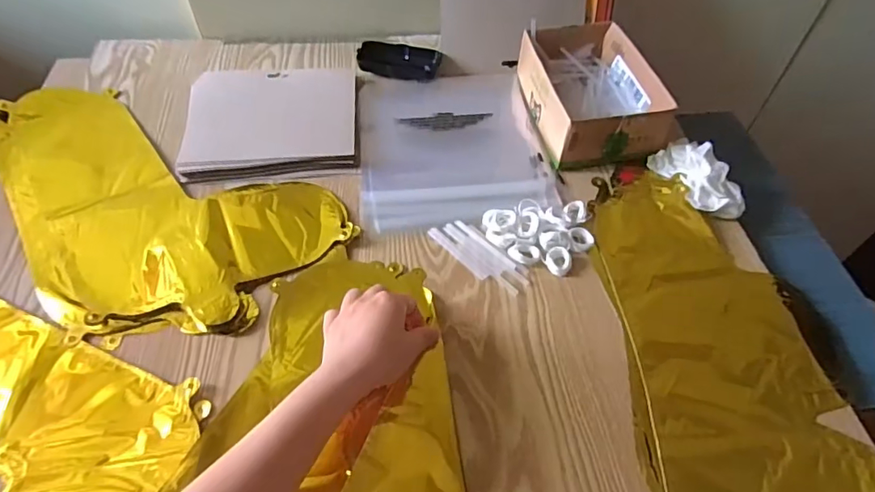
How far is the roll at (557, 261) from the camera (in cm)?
50.1
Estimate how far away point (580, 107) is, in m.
0.588
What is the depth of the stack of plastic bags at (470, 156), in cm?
61.8
